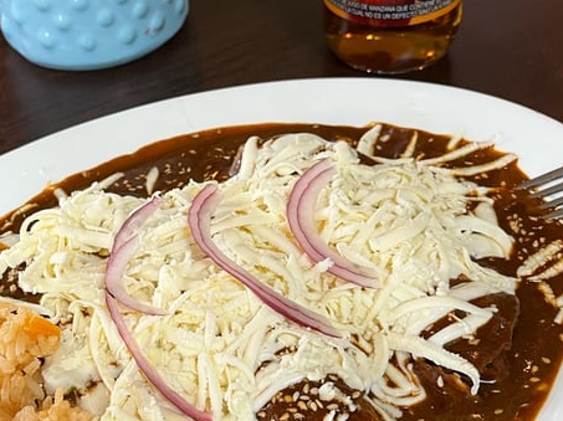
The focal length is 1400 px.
closer to viewer the red onion slice located at x=240, y=273 vs the yellow liquid in bottle located at x=390, y=42: the red onion slice
